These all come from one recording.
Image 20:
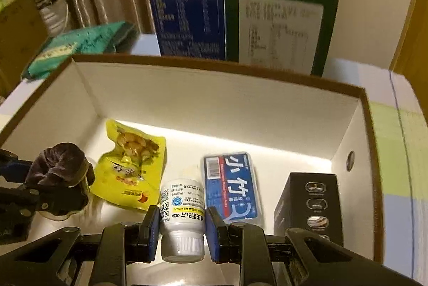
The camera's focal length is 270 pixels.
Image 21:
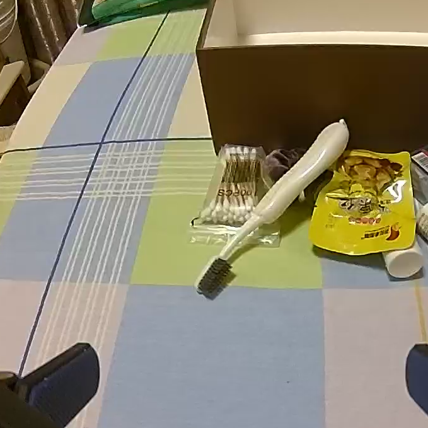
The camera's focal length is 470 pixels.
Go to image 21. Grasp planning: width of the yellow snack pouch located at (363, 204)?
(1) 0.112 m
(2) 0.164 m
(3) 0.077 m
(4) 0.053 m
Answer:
3
